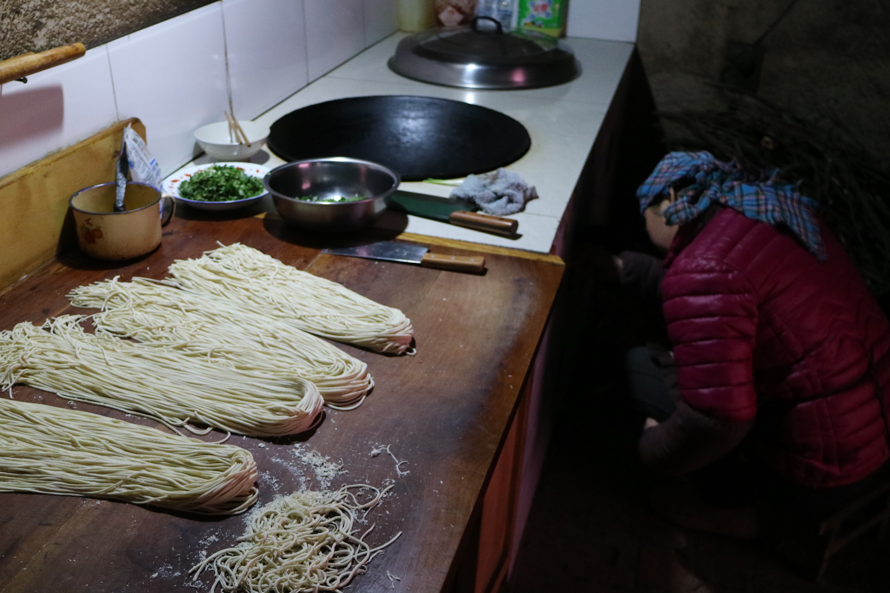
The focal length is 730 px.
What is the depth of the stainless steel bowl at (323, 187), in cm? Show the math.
Opposite edges: (263, 183), (399, 183)
Physical span ≈ 32.2 cm
Span in the image = 399 - 263 = 136 px
Depth = focal length · physical span / span in the image = 730 · 32.2 / 136 = 172.8 cm
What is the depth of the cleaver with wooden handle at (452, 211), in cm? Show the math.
Opposite edges: (391, 196), (517, 226)
Physical span ≈ 30.4 cm
Span in the image = √((517 - 391)² + (226 - 196)²) = 130 px
Depth = focal length · physical span / span in the image = 730 · 30.4 / 130 = 170.7 cm
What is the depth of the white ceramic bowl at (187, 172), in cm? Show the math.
Opposite edges: (162, 189), (266, 189)
Physical span ≈ 25.0 cm
Span in the image = 266 - 162 = 104 px
Depth = focal length · physical span / span in the image = 730 · 25.0 / 104 = 175.5 cm
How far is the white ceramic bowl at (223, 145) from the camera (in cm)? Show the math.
Opposite edges: (194, 134), (269, 132)
Physical span ≈ 19.7 cm
Span in the image = √((269 - 194)² + (134 - 132)²) = 75 px
Depth = focal length · physical span / span in the image = 730 · 19.7 / 75 = 191.7 cm
